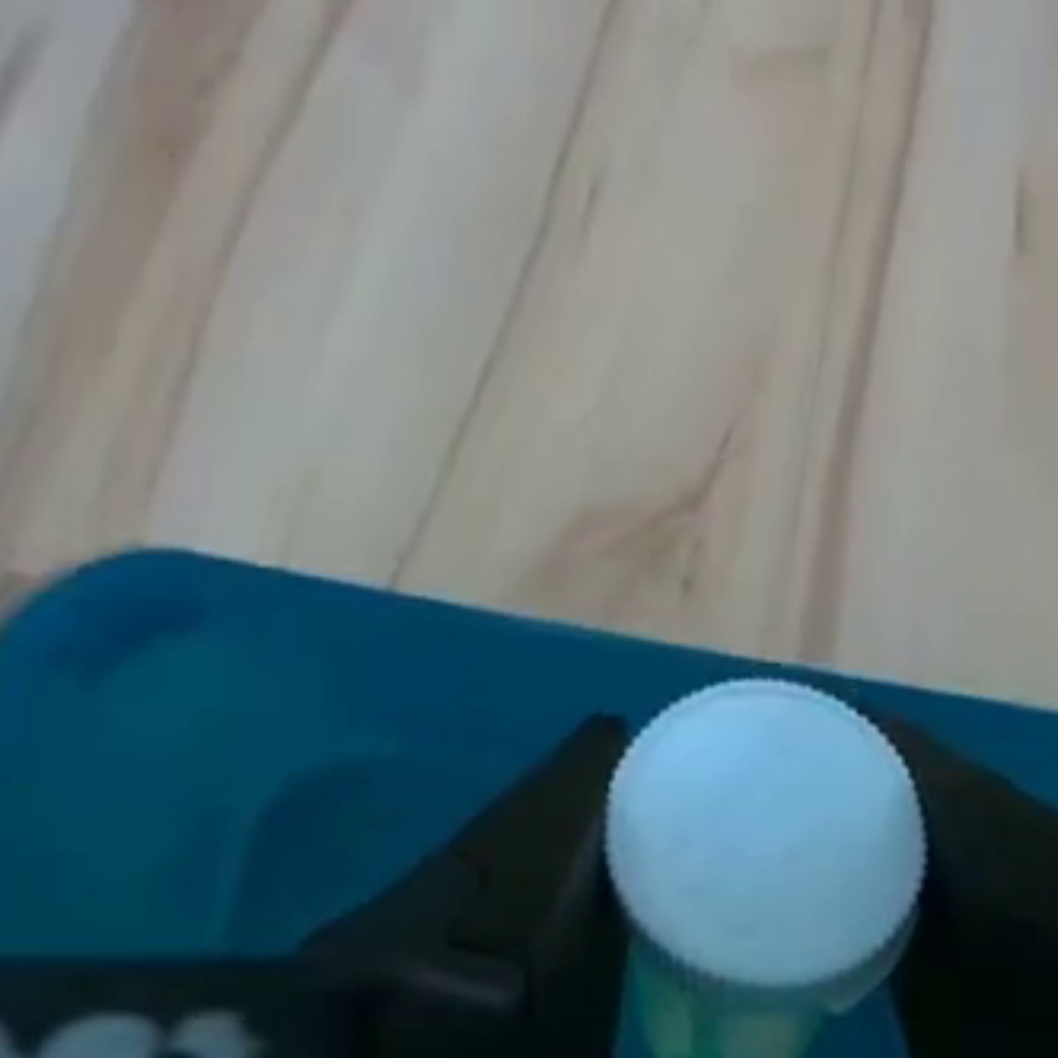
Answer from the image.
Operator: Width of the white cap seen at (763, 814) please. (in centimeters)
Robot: about 2.5 cm
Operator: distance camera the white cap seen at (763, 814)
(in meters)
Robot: about 0.082 m
